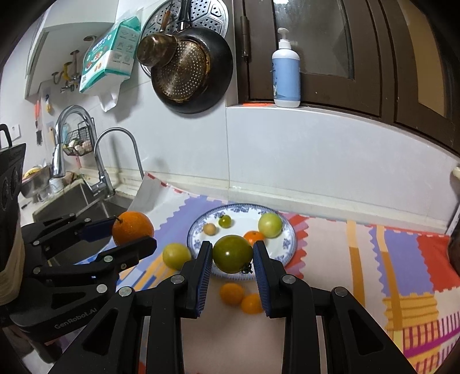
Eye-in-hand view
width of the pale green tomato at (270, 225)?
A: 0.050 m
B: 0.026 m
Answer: A
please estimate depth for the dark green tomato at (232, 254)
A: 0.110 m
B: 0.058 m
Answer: A
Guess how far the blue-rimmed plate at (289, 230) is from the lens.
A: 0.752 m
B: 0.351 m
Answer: B
